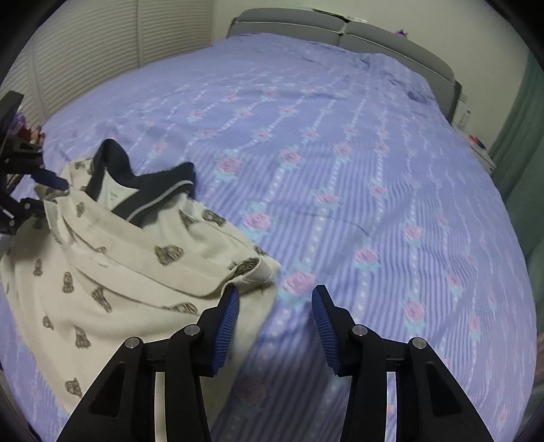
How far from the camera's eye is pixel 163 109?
0.260 m

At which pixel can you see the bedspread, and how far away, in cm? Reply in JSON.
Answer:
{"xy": [340, 153], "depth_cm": 23.5}

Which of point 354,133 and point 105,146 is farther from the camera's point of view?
point 354,133

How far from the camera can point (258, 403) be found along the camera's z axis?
3.97 inches

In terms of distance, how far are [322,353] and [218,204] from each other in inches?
5.61

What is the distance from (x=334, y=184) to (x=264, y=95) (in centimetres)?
23.6

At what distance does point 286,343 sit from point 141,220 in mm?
147

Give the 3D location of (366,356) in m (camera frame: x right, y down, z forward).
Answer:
(0.033, 0.044, 0.061)

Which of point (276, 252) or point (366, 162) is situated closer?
point (276, 252)

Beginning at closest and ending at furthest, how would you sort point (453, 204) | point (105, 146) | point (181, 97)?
point (105, 146)
point (453, 204)
point (181, 97)

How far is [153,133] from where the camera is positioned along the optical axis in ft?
0.724

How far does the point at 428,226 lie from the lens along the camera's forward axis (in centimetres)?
18.8

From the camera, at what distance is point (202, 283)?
0.126 meters

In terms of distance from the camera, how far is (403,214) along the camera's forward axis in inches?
7.54

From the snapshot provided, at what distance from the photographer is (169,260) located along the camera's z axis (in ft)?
0.431

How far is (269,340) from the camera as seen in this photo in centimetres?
12.4

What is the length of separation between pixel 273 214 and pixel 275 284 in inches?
2.42

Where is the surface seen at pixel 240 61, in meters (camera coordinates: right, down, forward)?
(-0.114, -0.582, 0.523)
